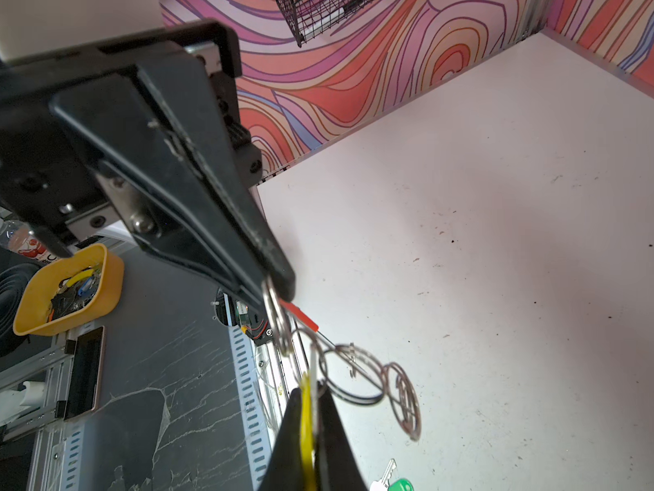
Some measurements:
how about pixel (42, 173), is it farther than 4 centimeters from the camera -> yes
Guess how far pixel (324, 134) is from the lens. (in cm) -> It's roughly 71.1 centimeters from the lens.
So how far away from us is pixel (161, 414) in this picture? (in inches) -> 18.7 inches.
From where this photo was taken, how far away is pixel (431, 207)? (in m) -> I'd estimate 0.528 meters.
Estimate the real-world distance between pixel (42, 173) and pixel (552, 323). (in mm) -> About 536 millimeters, straight-line.
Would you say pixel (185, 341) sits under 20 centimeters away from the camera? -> no
